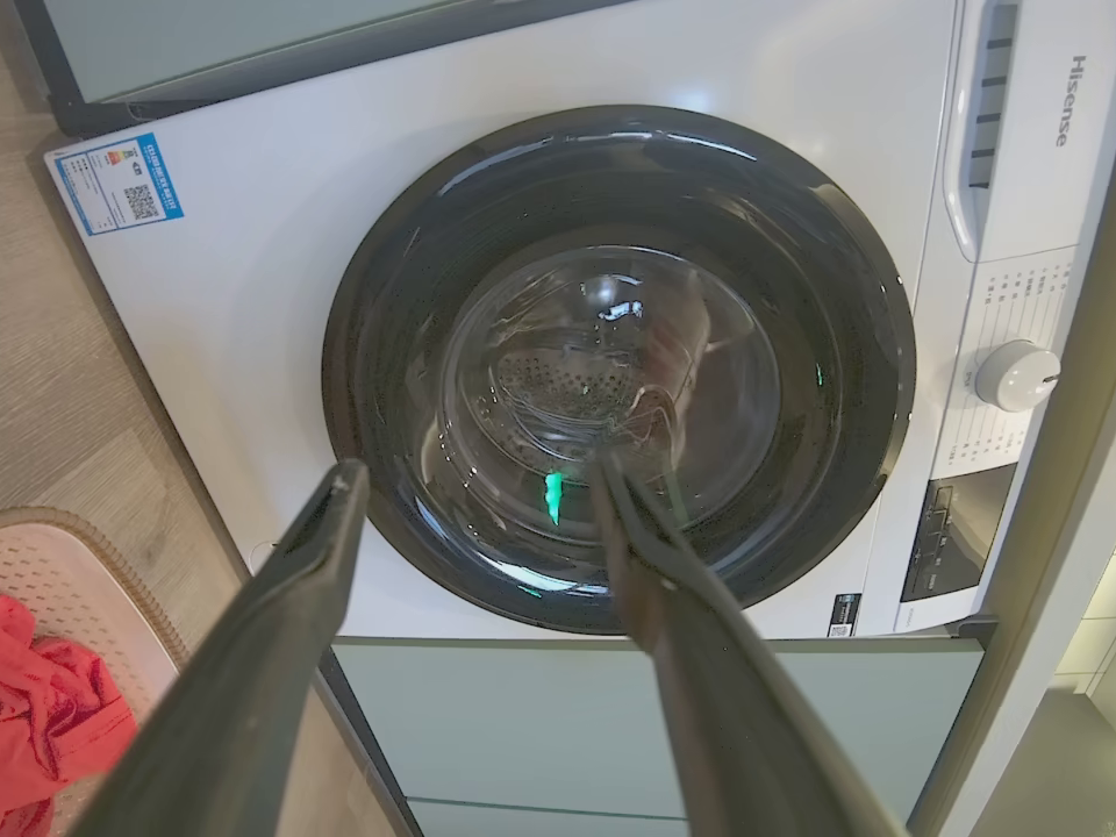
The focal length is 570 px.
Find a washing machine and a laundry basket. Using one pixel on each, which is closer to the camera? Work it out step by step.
Washing machine: at (674, 234), depth ≈ 42.0 cm
Laundry basket: at (34, 553), depth ≈ 36.6 cm
Depths: 36.6 < 42.0
Answer: laundry basket
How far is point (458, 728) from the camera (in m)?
0.836
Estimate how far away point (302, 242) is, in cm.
47.9
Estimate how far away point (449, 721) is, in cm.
83.1
